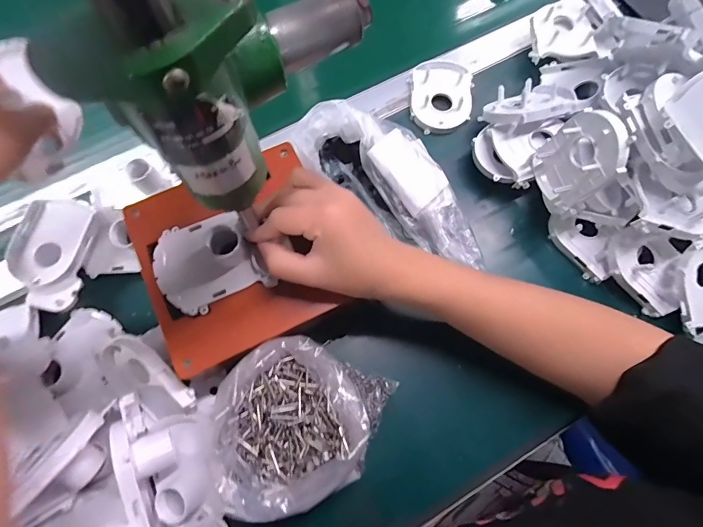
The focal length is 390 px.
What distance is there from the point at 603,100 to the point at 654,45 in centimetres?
5.2

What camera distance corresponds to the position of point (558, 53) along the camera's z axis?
41.8cm

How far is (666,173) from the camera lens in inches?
12.88

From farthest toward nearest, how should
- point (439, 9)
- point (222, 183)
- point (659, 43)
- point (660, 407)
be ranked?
point (439, 9), point (659, 43), point (660, 407), point (222, 183)

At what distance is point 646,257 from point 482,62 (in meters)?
0.297

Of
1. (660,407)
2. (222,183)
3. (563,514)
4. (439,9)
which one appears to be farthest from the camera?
(439,9)

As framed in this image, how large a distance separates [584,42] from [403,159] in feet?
0.804

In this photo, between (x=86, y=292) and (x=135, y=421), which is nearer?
(x=135, y=421)

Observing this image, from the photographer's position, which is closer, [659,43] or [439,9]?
[659,43]

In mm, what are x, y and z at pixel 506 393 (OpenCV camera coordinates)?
(134, 113, 341)

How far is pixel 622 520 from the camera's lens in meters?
0.206

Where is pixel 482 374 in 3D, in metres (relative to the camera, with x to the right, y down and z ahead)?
(0.117, 0.098, 0.350)

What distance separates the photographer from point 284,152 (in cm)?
34.1

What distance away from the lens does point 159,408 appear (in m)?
0.337

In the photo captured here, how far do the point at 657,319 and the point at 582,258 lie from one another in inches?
3.29

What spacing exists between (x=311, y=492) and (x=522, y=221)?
309 millimetres

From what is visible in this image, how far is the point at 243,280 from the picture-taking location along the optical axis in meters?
0.303

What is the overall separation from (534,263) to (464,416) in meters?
0.162

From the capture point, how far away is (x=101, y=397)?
1.048ft

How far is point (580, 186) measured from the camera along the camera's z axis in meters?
0.343

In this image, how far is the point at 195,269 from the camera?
301mm

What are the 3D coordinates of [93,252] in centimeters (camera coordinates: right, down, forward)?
(-24.4, -1.0, 37.2)

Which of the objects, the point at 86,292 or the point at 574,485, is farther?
the point at 86,292
